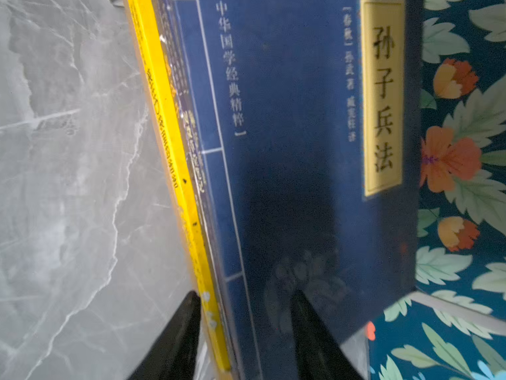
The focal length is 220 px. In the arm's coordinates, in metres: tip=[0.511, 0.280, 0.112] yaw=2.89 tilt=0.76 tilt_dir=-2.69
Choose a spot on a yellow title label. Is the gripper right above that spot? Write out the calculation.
Yellow title label: at (382, 11)
Spot straight below the gripper: (239, 301)
Error right in the picture ~ 0.064 m
Error up in the picture ~ 0.124 m
Picture right, in the arm's axes = (cos(yaw), sin(yaw)) = (cos(2.89), sin(2.89)) = (-0.969, 0.249)
Picture up, in the arm's axes = (-sin(yaw), cos(yaw)) = (-0.249, -0.969)
Move = error right * picture right + error up * picture up = 0.064 * (-0.969, 0.249) + 0.124 * (-0.249, -0.969) = (-0.093, -0.104) m
Target = tip + move = (0.511, 0.280) + (-0.093, -0.104) = (0.418, 0.176) m
Distance to move = sqrt((-0.093)**2 + (-0.104)**2) = 0.140 m
Lined up (within 0.02 m)? 0.140 >= 0.02, so no
